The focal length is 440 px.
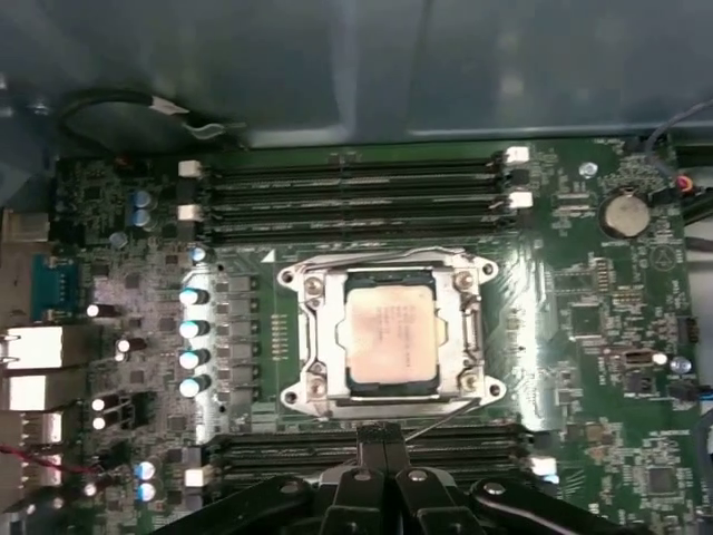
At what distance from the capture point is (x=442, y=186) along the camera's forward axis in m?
0.209

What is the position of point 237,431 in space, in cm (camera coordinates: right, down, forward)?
(-5.4, 7.4, 20.4)

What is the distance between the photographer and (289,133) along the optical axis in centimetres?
20.7

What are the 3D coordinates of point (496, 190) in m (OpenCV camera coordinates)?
(0.066, -0.038, 0.206)

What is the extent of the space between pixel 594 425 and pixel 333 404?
120 millimetres

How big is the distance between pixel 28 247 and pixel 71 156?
4.9 centimetres

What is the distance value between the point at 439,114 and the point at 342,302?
9.2 cm

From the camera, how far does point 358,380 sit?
197mm

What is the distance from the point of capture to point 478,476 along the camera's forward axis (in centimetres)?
19.7

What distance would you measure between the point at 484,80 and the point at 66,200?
196 millimetres

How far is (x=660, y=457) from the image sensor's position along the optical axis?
0.201m

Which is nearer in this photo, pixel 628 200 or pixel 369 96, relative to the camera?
pixel 369 96

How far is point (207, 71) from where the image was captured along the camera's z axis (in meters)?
0.152

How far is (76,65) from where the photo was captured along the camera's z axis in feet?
0.468

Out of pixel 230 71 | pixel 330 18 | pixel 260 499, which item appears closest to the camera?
pixel 260 499

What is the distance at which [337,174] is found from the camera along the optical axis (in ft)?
0.688

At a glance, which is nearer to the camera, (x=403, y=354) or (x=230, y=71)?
(x=230, y=71)

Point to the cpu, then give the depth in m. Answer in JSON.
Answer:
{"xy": [388, 331], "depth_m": 0.199}
